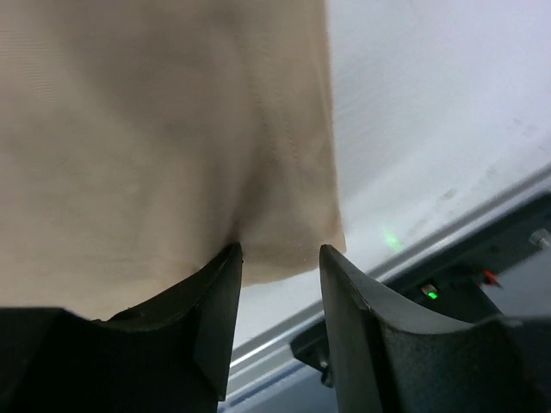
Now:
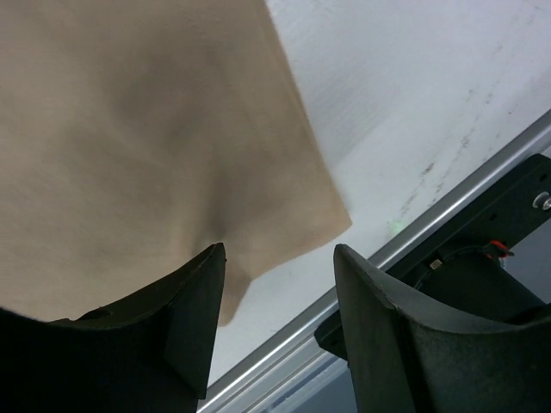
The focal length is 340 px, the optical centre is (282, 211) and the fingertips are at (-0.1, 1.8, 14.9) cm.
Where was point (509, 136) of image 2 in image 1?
[530, 170]
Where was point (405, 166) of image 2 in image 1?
[425, 189]
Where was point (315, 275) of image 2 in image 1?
[302, 290]
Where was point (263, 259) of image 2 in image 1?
[252, 271]
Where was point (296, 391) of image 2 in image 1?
[257, 393]
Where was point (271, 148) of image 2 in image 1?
[284, 157]
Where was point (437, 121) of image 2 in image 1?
[472, 147]
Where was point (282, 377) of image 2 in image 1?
[248, 379]
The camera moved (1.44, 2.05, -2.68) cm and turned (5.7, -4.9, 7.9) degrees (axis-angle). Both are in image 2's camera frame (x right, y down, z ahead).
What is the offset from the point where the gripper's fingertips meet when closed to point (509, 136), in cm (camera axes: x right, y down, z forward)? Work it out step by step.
Same point in image 1: (530, 170)
Lens distortion: small
Without the rotation = (530, 170) rotated by (-5.7, 4.9, -7.9) degrees = (568, 165)
Shift in x = 568 - 509 = 59 px
Pixels from centre = 568 - 282 = 286 px
Depth = (focal length * move right - pixels from centre * move ahead) / shift = (340 * 1.44 - 286 * (-2.68)) / 59 = (489.6 - (-766.48)) / 59 = 1256.08 / 59 = 21.3 cm
Right of the camera ~ 14.4 cm
Down from the camera ~ -4.8 cm
Offset = (right, down, depth) - fingertips = (14.4, -4.8, 21.3) - (-0.1, 1.8, 14.9) = (14.5, -6.6, 6.4) cm
If I closed now, would that point be between the fingertips? no
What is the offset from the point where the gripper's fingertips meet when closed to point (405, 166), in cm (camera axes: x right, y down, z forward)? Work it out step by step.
Same point in image 1: (425, 189)
Lens distortion: small
Without the rotation = (425, 189) rotated by (-5.7, 4.9, -7.9) degrees = (458, 200)
Shift in x = 458 - 405 = 53 px
Pixels from centre = 458 - 282 = 176 px
Depth = (focal length * move right - pixels from centre * move ahead) / shift = (340 * 1.44 - 176 * (-2.68)) / 53 = (489.6 - (-471.68)) / 53 = 961.28 / 53 = 18.1 cm
Right of the camera = (x - centre x) * depth / focal length = (405 - 282) * 18.1 / 340 = 6.5 cm
Down from the camera = (y - centre y) * depth / focal length = (166 - 211) * 18.1 / 340 = -2.4 cm
Offset = (right, down, depth) - fingertips = (6.5, -2.4, 18.1) - (-0.1, 1.8, 14.9) = (6.6, -4.2, 3.2) cm
If I closed now, would that point be between the fingertips? no
